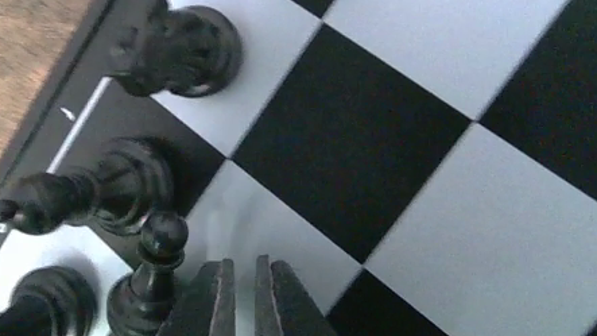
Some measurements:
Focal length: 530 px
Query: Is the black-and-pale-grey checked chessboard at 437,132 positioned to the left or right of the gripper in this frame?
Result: I'm going with right.
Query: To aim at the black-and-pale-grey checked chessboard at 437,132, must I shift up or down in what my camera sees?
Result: Camera frame says up.
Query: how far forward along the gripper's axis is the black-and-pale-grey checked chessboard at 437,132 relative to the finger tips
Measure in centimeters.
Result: The black-and-pale-grey checked chessboard at 437,132: 0.7 centimeters.
